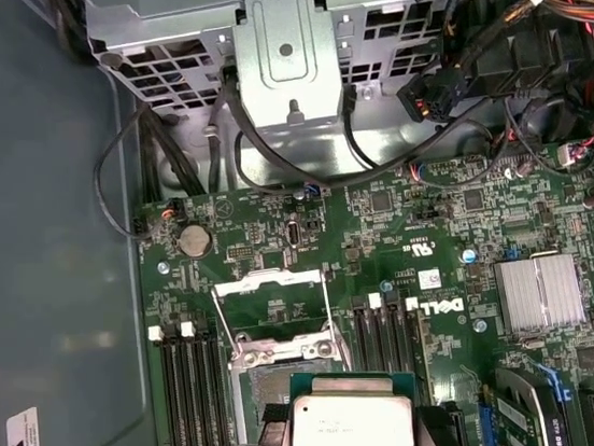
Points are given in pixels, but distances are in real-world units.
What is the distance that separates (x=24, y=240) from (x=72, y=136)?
0.08 m

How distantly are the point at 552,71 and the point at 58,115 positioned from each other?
25.0cm

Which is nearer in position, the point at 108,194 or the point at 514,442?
the point at 514,442

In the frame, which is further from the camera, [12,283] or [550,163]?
[550,163]

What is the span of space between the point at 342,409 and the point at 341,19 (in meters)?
0.18

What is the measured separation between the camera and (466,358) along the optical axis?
0.26 m

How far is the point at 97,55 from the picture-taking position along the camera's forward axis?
22.0cm

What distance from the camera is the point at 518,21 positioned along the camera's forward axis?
0.20 meters

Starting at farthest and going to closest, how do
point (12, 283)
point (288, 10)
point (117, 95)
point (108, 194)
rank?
1. point (117, 95)
2. point (108, 194)
3. point (288, 10)
4. point (12, 283)

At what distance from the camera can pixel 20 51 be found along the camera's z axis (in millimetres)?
198

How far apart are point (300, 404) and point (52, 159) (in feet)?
0.54

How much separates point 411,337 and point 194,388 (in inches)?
5.51

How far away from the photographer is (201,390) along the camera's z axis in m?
0.27

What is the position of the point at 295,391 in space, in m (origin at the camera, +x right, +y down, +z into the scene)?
(-0.001, 0.059, 0.146)

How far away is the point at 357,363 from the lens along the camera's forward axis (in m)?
0.26

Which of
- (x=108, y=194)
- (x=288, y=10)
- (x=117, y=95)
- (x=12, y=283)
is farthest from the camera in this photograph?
(x=117, y=95)

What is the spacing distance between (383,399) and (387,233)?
144mm

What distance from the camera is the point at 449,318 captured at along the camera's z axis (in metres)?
0.26

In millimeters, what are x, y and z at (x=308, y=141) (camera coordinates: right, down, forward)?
(8, -56, 297)

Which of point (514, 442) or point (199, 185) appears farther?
point (199, 185)

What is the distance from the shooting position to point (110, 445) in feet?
0.73

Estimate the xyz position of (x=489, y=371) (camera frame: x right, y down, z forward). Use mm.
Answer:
(119, 91, 256)

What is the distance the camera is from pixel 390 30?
0.23 m
